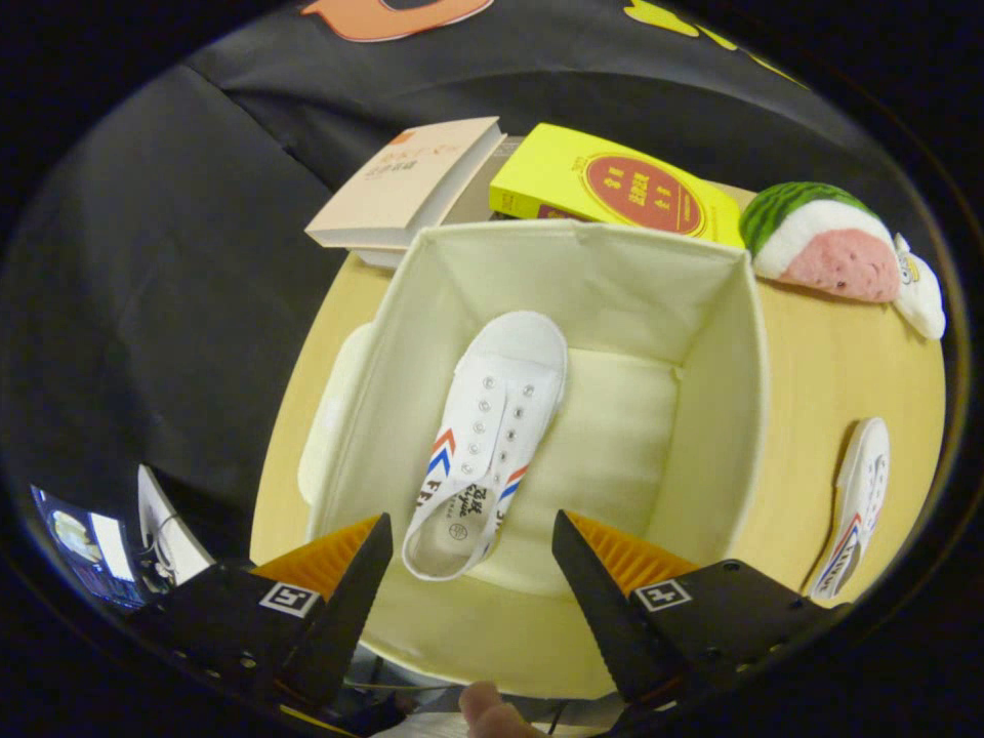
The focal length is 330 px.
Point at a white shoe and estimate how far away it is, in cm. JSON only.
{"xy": [507, 380], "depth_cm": 24.3}
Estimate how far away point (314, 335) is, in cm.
42.4
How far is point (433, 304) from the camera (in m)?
0.22
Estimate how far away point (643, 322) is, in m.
0.22
